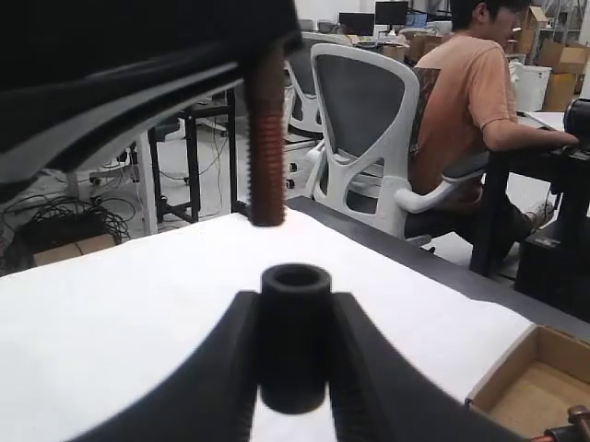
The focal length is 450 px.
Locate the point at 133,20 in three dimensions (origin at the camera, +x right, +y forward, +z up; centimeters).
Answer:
(-3.2, 9.0, 3.6)

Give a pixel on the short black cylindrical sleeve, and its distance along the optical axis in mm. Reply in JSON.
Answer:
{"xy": [295, 336], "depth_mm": 105}

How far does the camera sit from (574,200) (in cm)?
176.8

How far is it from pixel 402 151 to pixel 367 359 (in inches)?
54.50

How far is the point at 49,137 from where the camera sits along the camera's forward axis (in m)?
0.087

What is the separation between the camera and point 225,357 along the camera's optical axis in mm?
85

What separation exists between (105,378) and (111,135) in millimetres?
407

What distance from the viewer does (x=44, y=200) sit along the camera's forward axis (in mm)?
2598

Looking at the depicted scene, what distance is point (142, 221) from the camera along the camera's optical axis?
2.287 meters

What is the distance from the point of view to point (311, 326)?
0.345 feet

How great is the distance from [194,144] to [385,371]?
2.172 m

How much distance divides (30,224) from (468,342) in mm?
1938

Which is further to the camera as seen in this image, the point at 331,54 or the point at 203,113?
the point at 203,113

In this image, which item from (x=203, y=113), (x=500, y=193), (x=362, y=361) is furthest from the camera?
(x=203, y=113)

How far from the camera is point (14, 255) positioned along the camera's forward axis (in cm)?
178.4

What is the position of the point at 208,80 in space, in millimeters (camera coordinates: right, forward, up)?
(-18, 96, 26)

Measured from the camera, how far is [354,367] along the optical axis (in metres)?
0.085

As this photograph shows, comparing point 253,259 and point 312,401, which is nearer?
point 312,401
